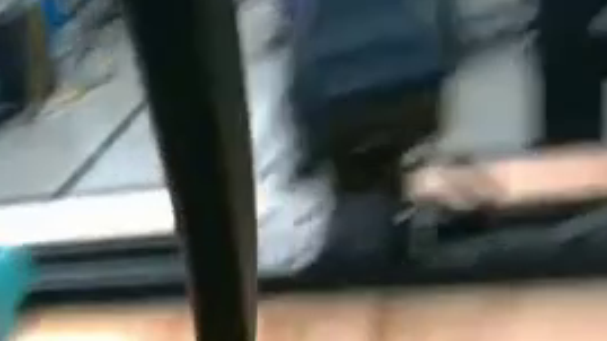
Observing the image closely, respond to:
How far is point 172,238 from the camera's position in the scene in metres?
0.52

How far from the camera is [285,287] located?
1.501 feet

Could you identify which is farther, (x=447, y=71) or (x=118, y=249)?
(x=118, y=249)

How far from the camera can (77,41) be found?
4727 millimetres

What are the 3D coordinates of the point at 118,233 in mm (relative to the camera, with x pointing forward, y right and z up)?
(542, -140, -47)

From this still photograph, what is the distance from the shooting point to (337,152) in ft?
1.40

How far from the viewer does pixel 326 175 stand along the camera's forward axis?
0.43 metres

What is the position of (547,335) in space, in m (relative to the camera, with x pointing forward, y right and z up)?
(0.391, 0.120, -0.084)

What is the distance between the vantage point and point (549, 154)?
0.58 m

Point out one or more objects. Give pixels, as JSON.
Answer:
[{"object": "thin dark handle", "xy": [177, 120]}]

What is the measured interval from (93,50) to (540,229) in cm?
459.0

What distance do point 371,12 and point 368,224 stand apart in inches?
4.89

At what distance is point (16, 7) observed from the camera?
396.9 centimetres

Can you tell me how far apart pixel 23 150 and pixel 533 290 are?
11.395 ft

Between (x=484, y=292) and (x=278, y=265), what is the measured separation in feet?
0.39

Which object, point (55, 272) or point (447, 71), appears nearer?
point (447, 71)

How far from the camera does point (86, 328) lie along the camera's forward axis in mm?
453
